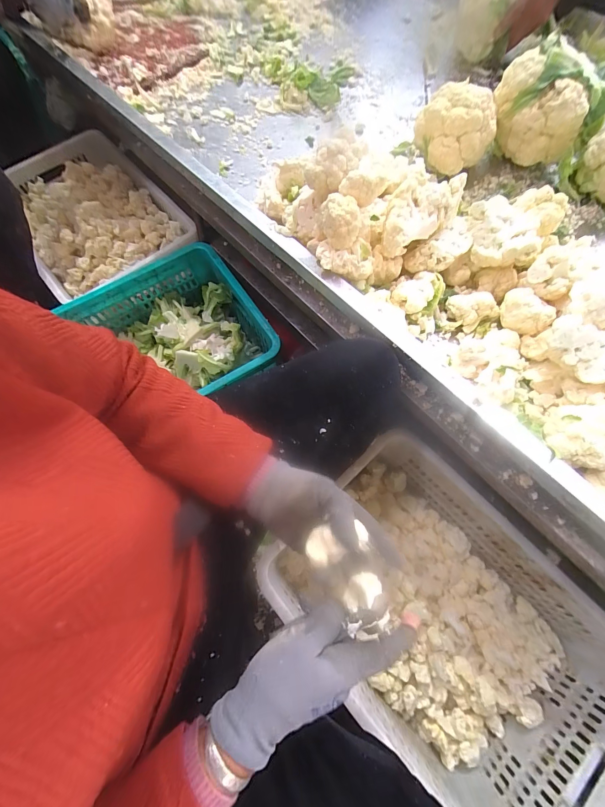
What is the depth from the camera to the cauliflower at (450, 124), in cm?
60.5
